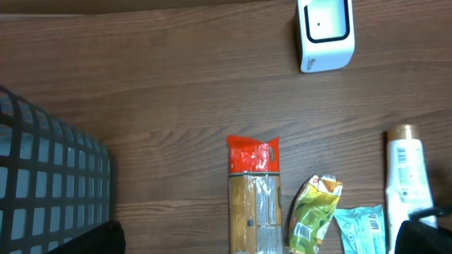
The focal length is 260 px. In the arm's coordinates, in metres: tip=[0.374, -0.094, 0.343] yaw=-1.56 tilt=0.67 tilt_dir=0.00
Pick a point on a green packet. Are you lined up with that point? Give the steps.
Green packet: pixel (319, 194)
Going straight down, the gripper lands at: (252, 209)
Offset right in the image ≈ 0.105 m
Offset up in the image ≈ 0.024 m
Image right, in the arm's axes = (cos(yaw), sin(yaw)) = (cos(-1.56), sin(-1.56)) = (0.011, -1.000)
Image up, in the arm's axes = (-sin(yaw), cos(yaw)) = (1.000, 0.011)
Move = offset right * image right + offset up * image up = 0.105 * (0.011, -1.000) + 0.024 * (1.000, 0.011) = (0.025, -0.105) m
New position = tip + move = (0.374, -0.094) + (0.025, -0.105) = (0.399, -0.199) m
Length of the move = sqrt(0.025^2 + (-0.105)^2) = 0.108 m
Lined up (within 0.02 m)? 0.108 >= 0.02, so no
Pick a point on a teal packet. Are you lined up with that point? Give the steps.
Teal packet: pixel (360, 220)
Going straight down, the gripper lands at: (252, 209)
Offset right in the image ≈ 0.175 m
Offset up in the image ≈ -0.016 m
Image right, in the arm's axes = (cos(yaw), sin(yaw)) = (cos(-1.56), sin(-1.56)) = (0.011, -1.000)
Image up, in the arm's axes = (-sin(yaw), cos(yaw)) = (1.000, 0.011)
Move = offset right * image right + offset up * image up = 0.175 * (0.011, -1.000) + (-0.016) * (1.000, 0.011) = (-0.014, -0.175) m
New position = tip + move = (0.374, -0.094) + (-0.014, -0.175) = (0.360, -0.269) m
Length of the move = sqrt((-0.014)^2 + (-0.175)^2) = 0.176 m
Lined up (within 0.02 m)? 0.176 >= 0.02, so no
